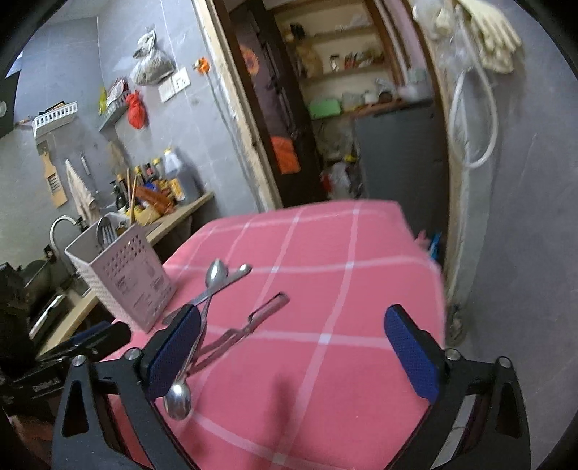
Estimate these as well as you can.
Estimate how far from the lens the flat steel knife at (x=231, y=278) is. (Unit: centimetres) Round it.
31 cm
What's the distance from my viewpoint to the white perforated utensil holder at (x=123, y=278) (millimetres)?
242 mm
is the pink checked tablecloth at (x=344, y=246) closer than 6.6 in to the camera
no
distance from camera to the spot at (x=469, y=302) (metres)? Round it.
0.74 m
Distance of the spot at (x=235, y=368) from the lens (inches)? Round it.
7 in
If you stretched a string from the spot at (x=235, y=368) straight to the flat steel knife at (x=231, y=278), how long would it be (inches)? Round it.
6 in
